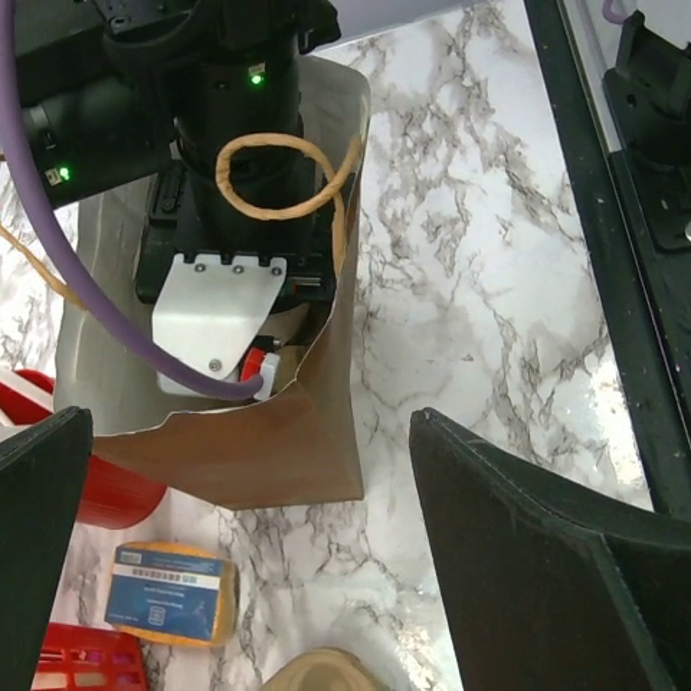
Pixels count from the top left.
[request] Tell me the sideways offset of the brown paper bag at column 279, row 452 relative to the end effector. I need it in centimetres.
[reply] 1.0 cm right
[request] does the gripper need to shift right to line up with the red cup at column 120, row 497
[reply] no
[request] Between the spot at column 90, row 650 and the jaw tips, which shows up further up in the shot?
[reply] the jaw tips
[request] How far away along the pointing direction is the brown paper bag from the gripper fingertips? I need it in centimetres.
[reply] 7.1 cm
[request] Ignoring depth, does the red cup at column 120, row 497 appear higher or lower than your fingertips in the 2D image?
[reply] lower
